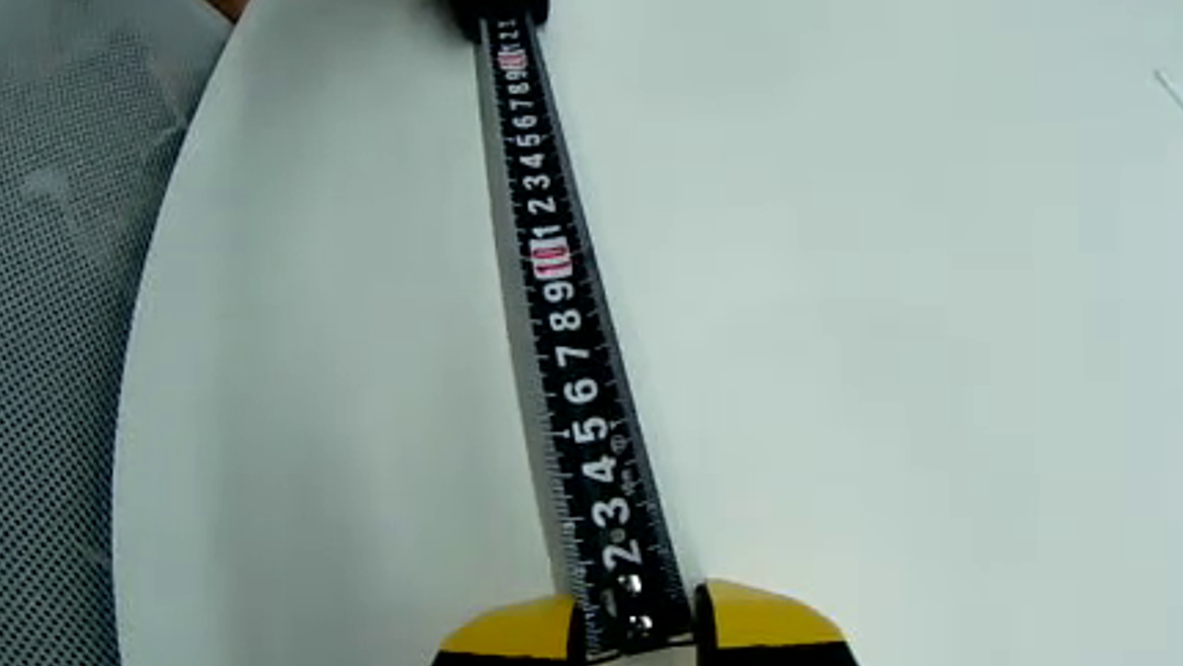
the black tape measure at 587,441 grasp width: 1.0 in
